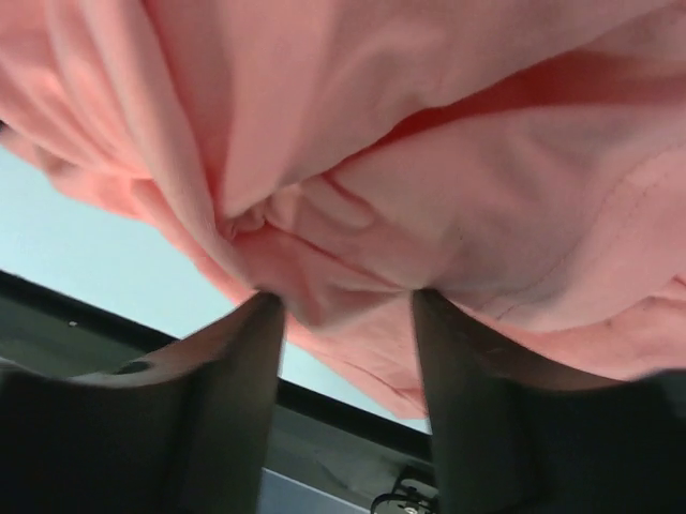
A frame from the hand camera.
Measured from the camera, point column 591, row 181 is 0.131 m away.
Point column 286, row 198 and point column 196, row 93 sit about 0.049 m from each other.
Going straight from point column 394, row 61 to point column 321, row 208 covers 0.062 m.
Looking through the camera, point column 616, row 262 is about 0.144 m away.
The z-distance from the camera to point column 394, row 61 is 0.121 m.
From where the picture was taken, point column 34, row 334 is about 0.372 m away.
